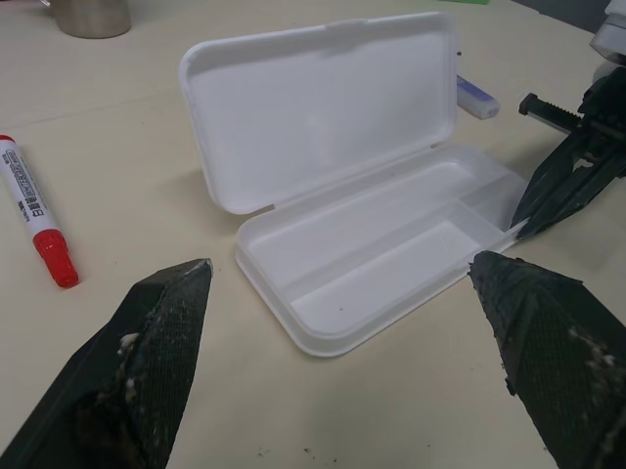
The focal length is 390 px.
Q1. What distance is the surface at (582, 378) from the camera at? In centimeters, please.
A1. 6.3 centimeters.

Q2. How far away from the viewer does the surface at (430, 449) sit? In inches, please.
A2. 6.3 inches.

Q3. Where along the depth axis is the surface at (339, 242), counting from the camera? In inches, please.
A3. 9.0 inches.

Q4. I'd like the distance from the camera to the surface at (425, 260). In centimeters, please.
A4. 22.6 centimeters.

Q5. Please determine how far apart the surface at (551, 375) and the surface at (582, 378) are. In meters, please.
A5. 0.008 meters.

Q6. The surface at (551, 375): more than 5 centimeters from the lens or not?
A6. Yes.

